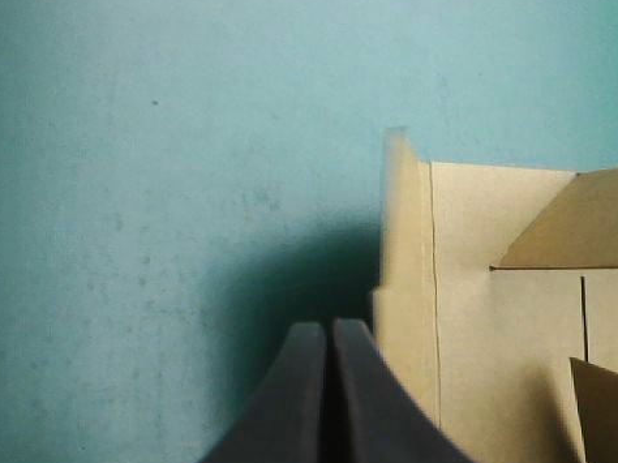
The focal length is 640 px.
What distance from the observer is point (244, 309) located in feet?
1.017

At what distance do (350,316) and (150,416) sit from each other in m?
0.111

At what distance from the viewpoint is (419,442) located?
78mm

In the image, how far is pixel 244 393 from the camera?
0.295 metres

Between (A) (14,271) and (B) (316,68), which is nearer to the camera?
(A) (14,271)

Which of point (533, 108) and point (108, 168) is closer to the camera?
point (108, 168)

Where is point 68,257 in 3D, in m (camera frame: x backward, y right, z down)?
(-0.283, -0.104, 0.011)

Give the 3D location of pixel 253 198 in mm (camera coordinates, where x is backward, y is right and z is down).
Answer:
(-335, -29, -17)

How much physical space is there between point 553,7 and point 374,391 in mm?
523

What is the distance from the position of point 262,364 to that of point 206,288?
0.144 ft

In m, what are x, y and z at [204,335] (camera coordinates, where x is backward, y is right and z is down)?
(-0.296, -0.048, 0.047)

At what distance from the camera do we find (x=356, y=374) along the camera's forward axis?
9.5 centimetres

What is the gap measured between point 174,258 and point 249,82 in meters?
0.117

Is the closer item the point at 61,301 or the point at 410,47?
the point at 61,301

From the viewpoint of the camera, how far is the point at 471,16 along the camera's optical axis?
0.479 m

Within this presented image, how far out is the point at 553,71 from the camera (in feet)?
1.633

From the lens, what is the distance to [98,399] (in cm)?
26.8

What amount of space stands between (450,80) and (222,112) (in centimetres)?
17.7

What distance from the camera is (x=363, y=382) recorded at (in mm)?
93

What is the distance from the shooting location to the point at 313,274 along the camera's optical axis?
33.4 centimetres

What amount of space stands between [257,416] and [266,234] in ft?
0.808
